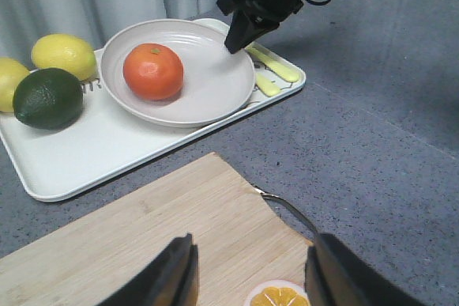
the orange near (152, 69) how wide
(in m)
0.073
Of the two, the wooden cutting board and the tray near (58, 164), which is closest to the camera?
wooden cutting board
